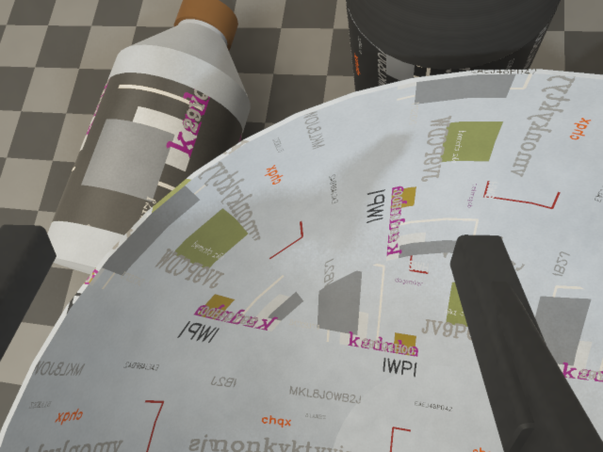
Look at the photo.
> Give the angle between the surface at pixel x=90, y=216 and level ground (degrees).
2
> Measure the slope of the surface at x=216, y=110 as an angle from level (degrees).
58
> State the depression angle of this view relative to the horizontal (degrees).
71
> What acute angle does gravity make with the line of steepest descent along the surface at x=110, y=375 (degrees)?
8
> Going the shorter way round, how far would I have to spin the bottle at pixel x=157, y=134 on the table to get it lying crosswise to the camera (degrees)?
76
